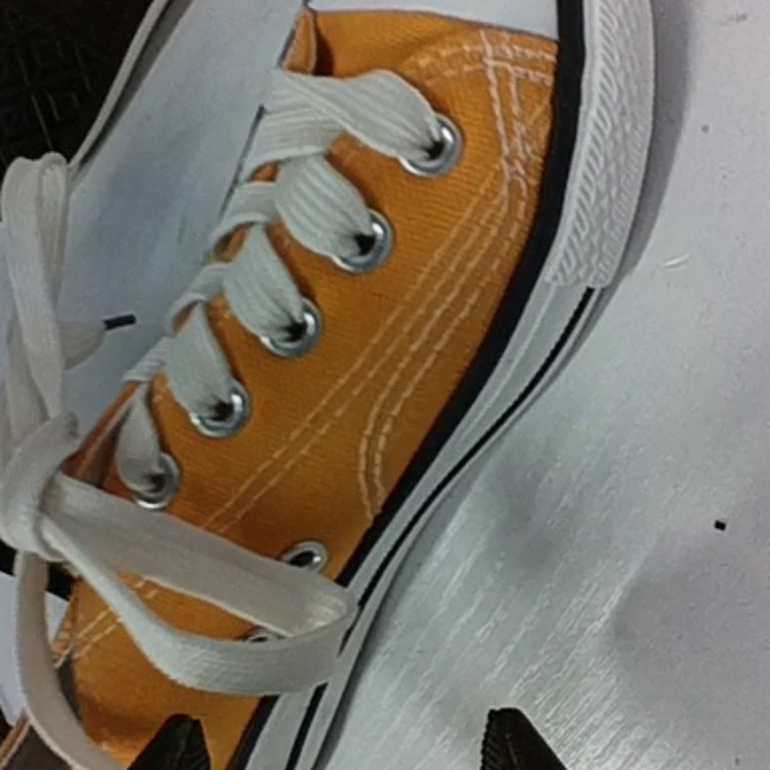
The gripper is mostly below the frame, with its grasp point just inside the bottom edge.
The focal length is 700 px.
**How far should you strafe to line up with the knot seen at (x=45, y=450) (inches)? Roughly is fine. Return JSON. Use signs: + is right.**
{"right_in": -2}

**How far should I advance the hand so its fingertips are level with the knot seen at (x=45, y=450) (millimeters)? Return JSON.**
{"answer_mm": 32}

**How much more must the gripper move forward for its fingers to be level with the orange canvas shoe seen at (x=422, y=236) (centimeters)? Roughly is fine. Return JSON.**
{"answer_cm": 4}

